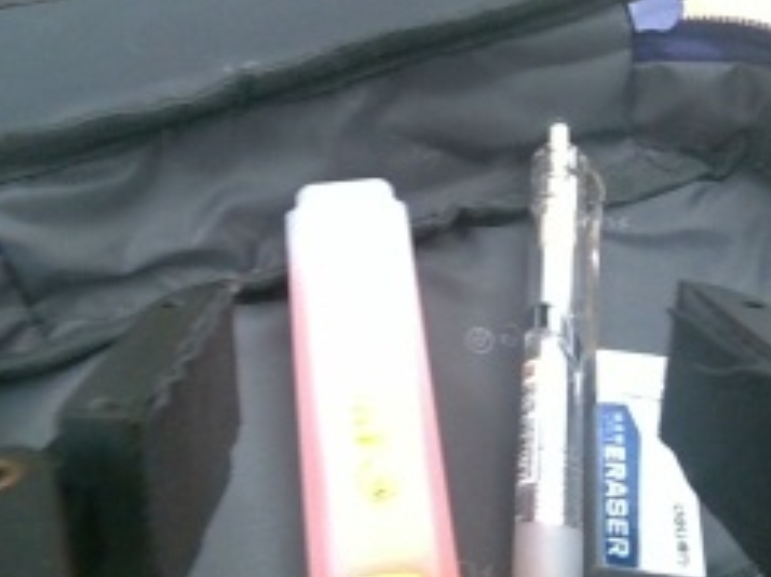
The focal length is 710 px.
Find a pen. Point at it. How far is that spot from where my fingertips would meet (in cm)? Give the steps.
Where the fingertips would meet: at (446, 328), depth: about 11.2 cm
Pen: at (545, 539), depth: about 11.9 cm
Forward = object depth - fingertip depth = 11.9 - 11.2 = 0.7 cm
Right of the fingertips: about 1.7 cm
Down from the fingertips: about 3.6 cm
Straight-line distance = sqrt(forward^2 + right^2 + down^2) = sqrt(0.7^2 + 1.7^2 + 3.6^2) = 4.0 cm
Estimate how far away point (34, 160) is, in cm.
14.6
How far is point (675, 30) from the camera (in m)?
0.17
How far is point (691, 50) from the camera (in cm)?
16.6
